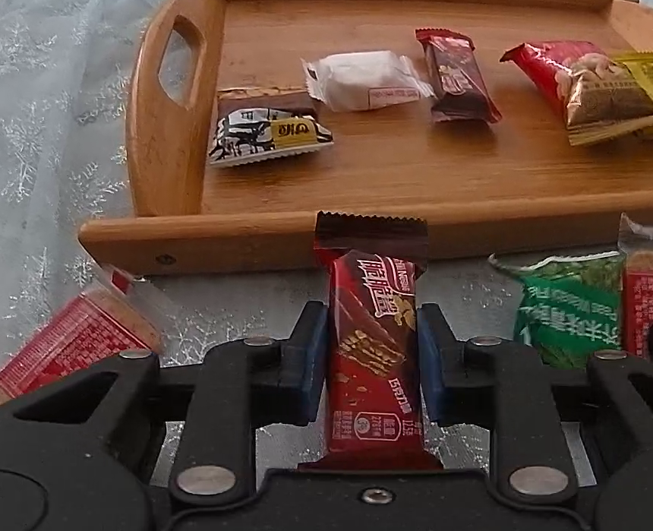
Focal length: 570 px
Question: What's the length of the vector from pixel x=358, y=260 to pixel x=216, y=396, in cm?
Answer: ~8.7cm

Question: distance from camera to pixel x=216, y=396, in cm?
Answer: ~8.8cm

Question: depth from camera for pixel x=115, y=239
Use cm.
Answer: ~19.7cm

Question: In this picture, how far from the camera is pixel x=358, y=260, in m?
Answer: ~0.167m

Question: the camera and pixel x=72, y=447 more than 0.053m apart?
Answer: Yep

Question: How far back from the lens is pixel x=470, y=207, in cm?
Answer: ~20.8cm

